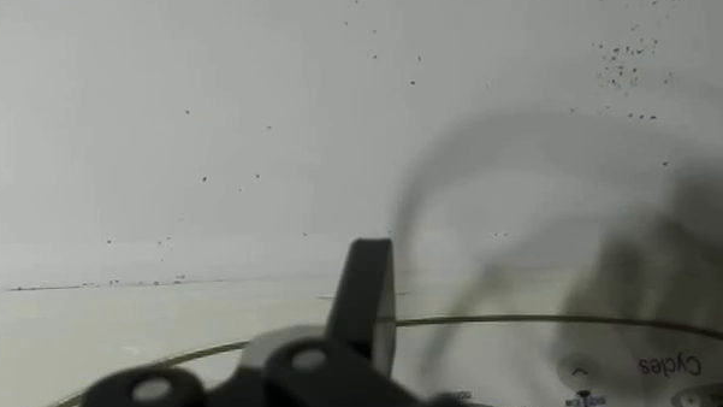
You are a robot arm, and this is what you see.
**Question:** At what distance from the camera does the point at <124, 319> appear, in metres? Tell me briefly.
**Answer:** From the viewpoint of this photo, the point at <124, 319> is 0.419 metres away.

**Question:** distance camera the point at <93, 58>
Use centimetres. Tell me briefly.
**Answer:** The range from the camera to the point at <93, 58> is 37.0 centimetres.

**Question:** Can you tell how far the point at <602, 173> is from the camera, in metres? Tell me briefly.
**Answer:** The point at <602, 173> has a depth from the camera of 0.416 metres.

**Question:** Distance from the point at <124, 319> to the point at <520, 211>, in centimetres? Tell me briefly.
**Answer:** The straight-line distance between the point at <520, 211> and the point at <124, 319> is 18.9 centimetres.

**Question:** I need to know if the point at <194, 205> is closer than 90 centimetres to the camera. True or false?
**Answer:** true

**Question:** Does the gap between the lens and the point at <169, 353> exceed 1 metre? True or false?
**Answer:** false

